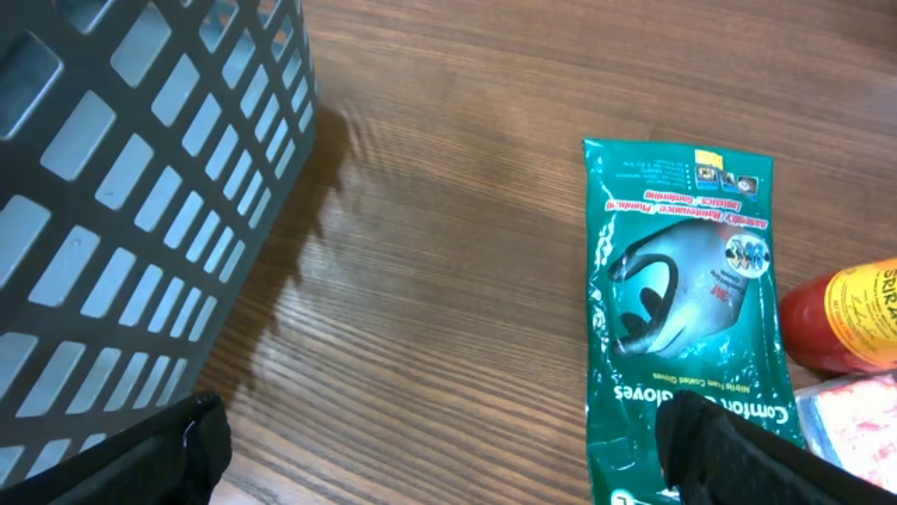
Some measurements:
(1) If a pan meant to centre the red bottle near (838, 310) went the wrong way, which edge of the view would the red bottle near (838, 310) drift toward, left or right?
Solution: right
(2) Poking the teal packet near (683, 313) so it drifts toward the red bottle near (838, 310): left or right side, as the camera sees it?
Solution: left
